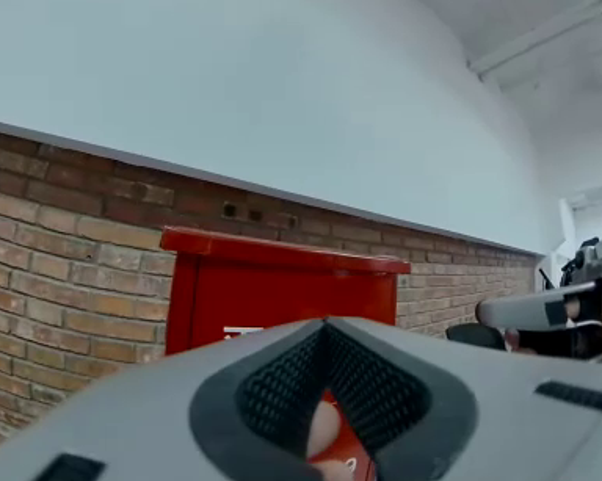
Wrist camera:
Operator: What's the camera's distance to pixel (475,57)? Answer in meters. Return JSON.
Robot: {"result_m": 1.334}
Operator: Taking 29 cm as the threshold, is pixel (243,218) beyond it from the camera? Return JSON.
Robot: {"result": true}
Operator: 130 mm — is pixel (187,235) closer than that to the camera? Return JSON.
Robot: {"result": false}
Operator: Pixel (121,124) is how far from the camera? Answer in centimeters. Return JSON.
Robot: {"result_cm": 41.5}
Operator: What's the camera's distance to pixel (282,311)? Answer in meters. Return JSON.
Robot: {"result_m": 0.292}
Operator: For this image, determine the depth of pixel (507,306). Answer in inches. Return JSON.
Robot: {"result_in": 5.9}
